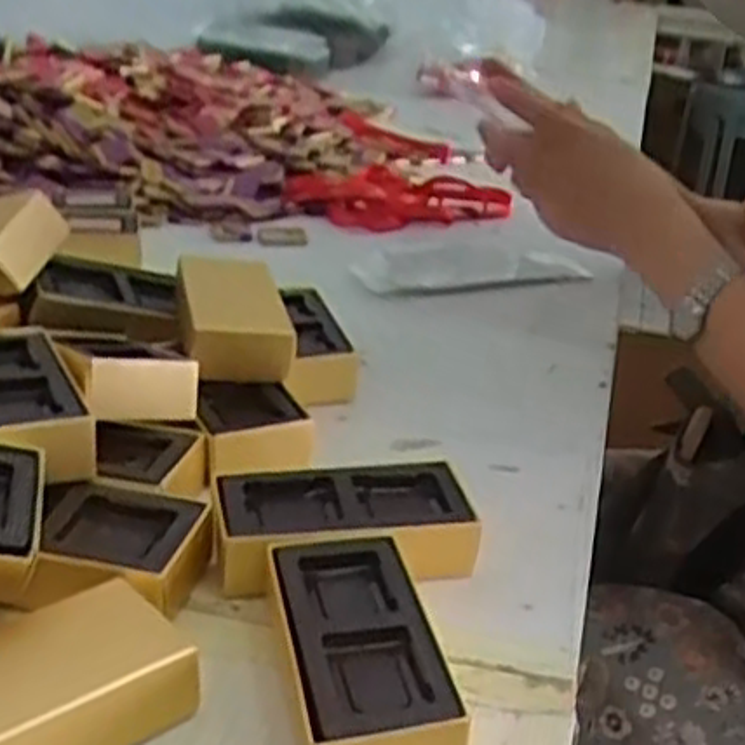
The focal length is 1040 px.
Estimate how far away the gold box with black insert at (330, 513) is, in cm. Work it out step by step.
Edges: (215, 539), (479, 520)
Actual span ≈ 12.1 cm
Span in the image = √((479 − 215)² + (539 − 520)²) = 265 px
Depth = focal length × actual span ÷ span in the image = 1040 × 12.1 ÷ 265 = 47.5 cm
